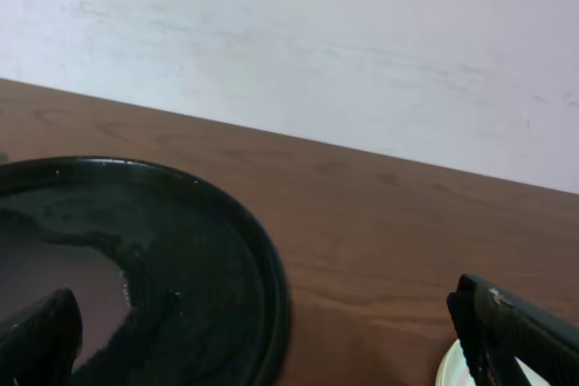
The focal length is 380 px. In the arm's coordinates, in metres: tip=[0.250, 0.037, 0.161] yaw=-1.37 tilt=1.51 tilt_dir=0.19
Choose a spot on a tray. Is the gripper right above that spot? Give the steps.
Tray: pixel (154, 259)
Spot straight below the gripper: below the picture
Offset right in the picture ≈ -0.070 m
Offset up in the picture ≈ 0.192 m
Picture right, in the arm's axes = (cos(yaw), sin(yaw)) = (cos(-1.37), sin(-1.37)) = (0.199, -0.980)
Picture up, in the arm's axes = (-sin(yaw), cos(yaw)) = (0.980, 0.199)
Move = offset right * picture right + offset up * picture up = -0.070 * (0.199, -0.980) + 0.192 * (0.980, 0.199) = (0.174, 0.107) m
Target = tip + move = (0.250, 0.037) + (0.174, 0.107) = (0.424, 0.144) m
Distance to move = sqrt(0.174^2 + 0.107^2) = 0.204 m
Lined up (within 0.02 m)? 0.204 >= 0.02, so no
